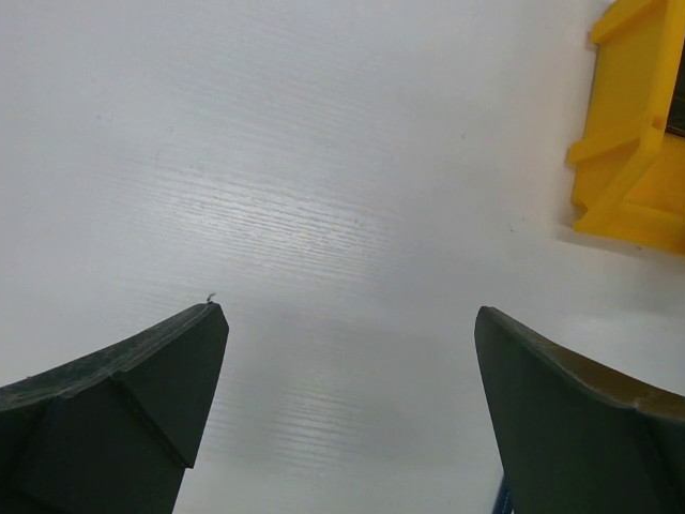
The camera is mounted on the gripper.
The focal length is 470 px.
- Depth to the spot at (x=108, y=227), please. Report lengths in centimetres.
- About 27.4 cm.
- At what distance from the camera does the spot at (x=607, y=214) appear (centimetres)?
- About 28.2 cm.
- What is the Euclidean distance between the spot at (x=607, y=214) and the spot at (x=108, y=227) (centimetres)?
- About 30.1 cm.
- Estimate the true distance between the spot at (x=444, y=460) and the spot at (x=546, y=316). Report lengths in centimetres.
- About 11.8 cm.
- Looking at this photo, what's the depth of the spot at (x=258, y=402) (centimetres)?
- About 28.1 cm.
- Depth of the spot at (x=364, y=333) from the viewer (centimetres)?
- About 29.2 cm.
